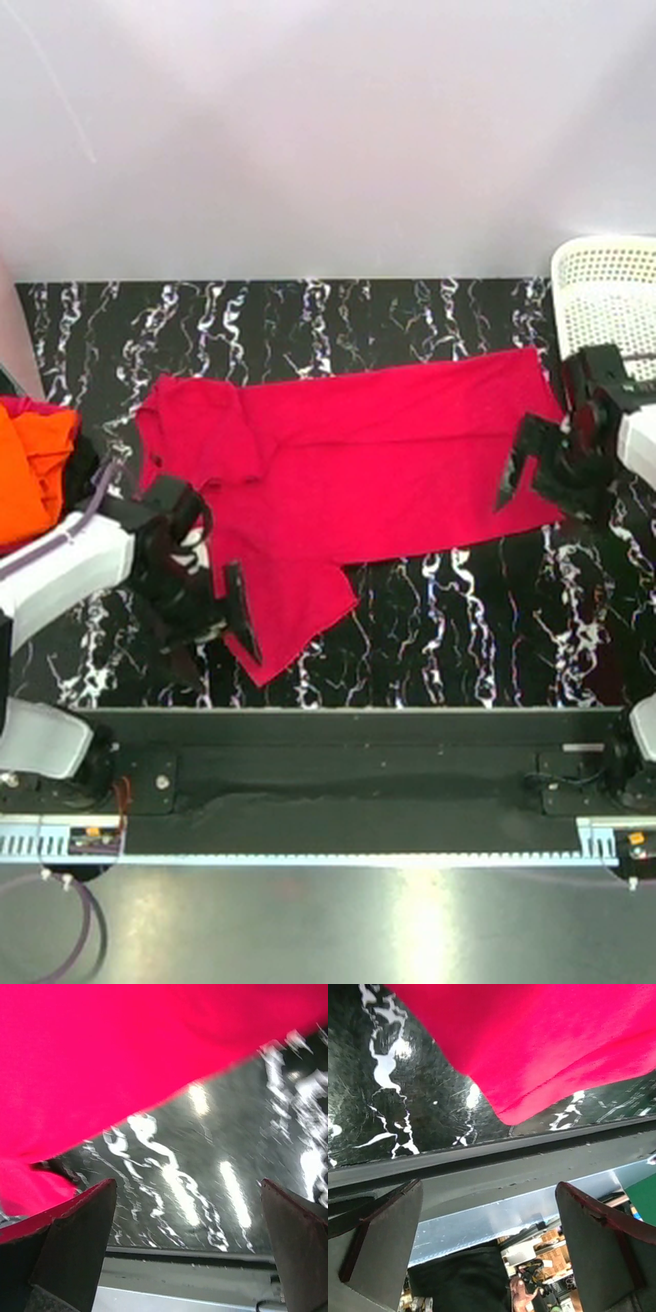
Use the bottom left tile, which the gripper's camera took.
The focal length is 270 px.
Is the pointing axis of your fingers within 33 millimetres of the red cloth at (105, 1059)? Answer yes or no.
No.
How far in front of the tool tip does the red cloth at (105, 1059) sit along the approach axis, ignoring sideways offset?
102 millimetres.
